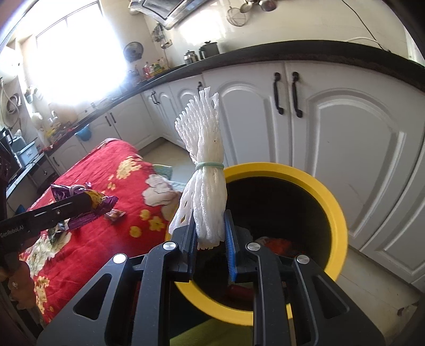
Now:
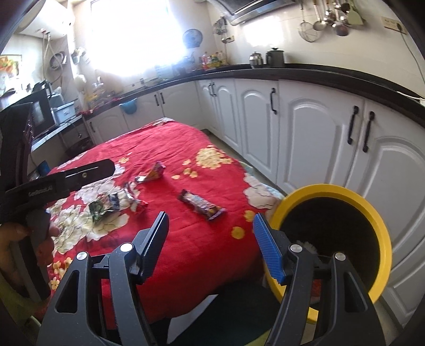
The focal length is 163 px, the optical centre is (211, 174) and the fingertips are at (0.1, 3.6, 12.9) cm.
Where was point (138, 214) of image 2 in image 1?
[75, 230]
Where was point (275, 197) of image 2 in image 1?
[176, 191]
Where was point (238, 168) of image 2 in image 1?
[144, 171]
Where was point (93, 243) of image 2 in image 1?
[52, 260]
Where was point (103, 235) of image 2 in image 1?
[56, 252]
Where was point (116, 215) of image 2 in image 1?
[64, 234]
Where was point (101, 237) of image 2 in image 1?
[55, 254]
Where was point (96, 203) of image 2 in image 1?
[51, 228]
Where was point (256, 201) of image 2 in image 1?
[152, 199]
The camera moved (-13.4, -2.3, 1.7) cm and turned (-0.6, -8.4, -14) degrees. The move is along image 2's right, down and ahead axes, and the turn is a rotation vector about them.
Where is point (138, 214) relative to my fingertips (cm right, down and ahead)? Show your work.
Same point in image 1: (75, 230)
Lens distortion: too large to triangulate
Depth by eye ~ 25.8 cm
Right of the camera ~ -12.6 cm
Down from the camera ~ 6.9 cm
Offset = (right, down, depth) - fingertips = (-12.6, 6.9, 25.8) - (0.1, 3.6, 12.9) = (-12.7, 3.3, 12.9) cm
If I closed now, would that point be between the fingertips? no
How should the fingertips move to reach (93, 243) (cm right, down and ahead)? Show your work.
Same point in image 1: (52, 260)
Lens distortion: too large to triangulate
Depth by eye ~ 20.6 cm
Right of the camera ~ -20.1 cm
Down from the camera ~ 11.8 cm
Offset = (right, down, depth) - fingertips = (-20.1, 11.8, 20.6) - (0.1, 3.6, 12.9) = (-20.2, 8.2, 7.7) cm
If I closed now, would that point be between the fingertips? no
